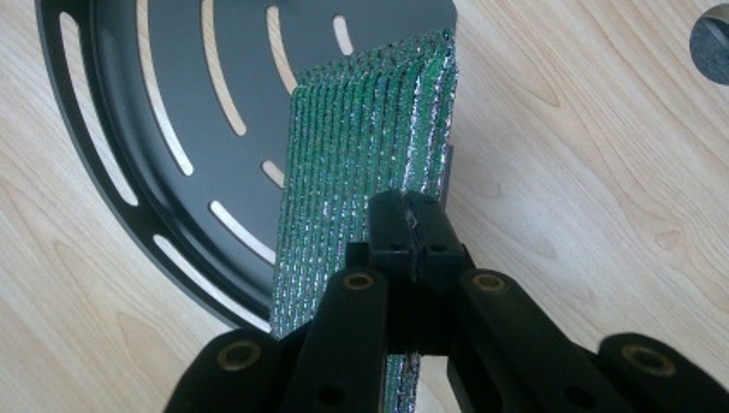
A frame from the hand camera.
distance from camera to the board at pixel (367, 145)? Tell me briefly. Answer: About 13 centimetres.
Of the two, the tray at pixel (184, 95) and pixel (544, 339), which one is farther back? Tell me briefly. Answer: Probably the tray at pixel (184, 95).
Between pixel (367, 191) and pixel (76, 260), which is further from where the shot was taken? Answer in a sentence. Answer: Pixel (76, 260), it's more distant.
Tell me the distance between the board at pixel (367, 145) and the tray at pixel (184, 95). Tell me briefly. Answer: Roughly 15 centimetres in a straight line.
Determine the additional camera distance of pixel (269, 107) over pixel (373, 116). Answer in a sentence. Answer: That's about 10 centimetres.
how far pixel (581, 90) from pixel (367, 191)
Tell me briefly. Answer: Roughly 17 centimetres in a straight line.
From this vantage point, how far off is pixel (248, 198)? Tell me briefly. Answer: Depth: 22 centimetres.
